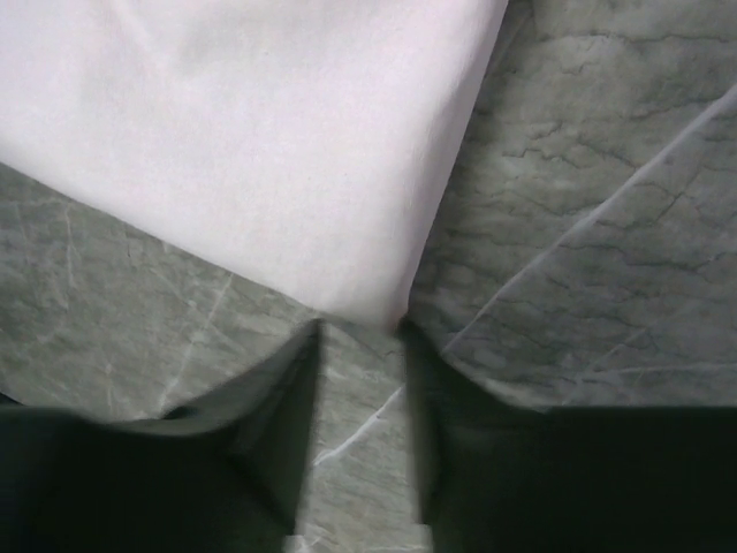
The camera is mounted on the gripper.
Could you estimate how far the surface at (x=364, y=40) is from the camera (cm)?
around 9.2 cm

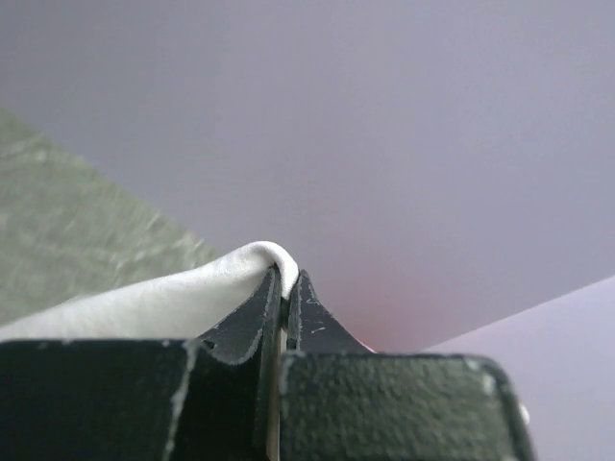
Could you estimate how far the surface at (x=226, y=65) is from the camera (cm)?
around 55.6 cm

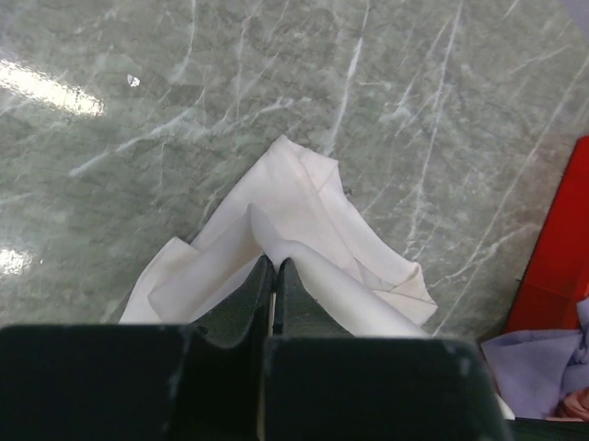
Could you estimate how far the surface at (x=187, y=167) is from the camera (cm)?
around 23.9 cm

